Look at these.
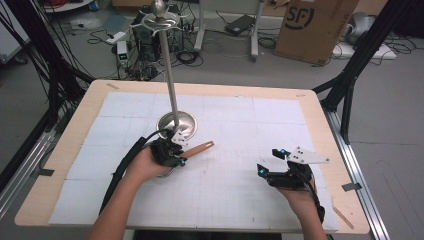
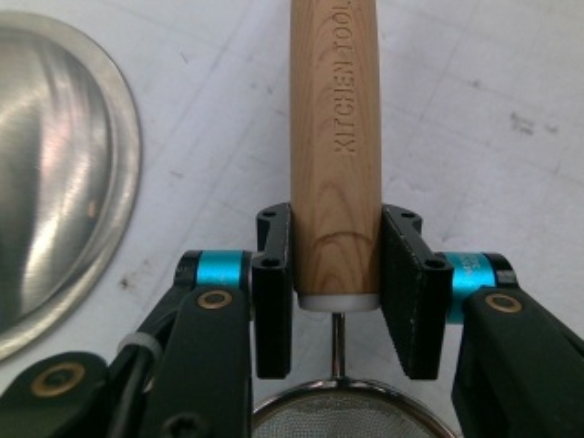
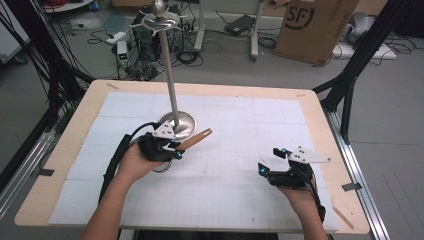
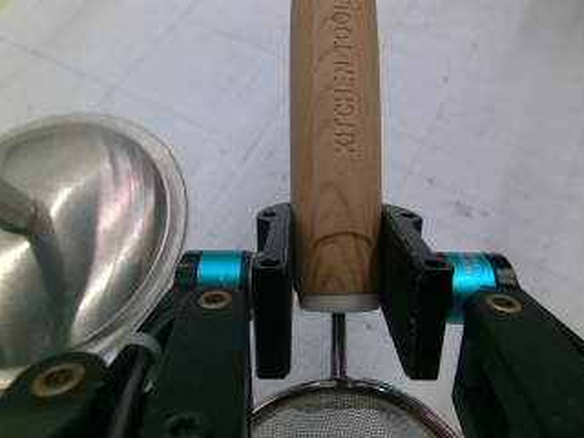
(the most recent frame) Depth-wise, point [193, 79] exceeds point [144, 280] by 0.057 m.
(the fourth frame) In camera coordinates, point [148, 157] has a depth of 0.216 m.
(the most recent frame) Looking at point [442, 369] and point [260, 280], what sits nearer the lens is point [260, 280].
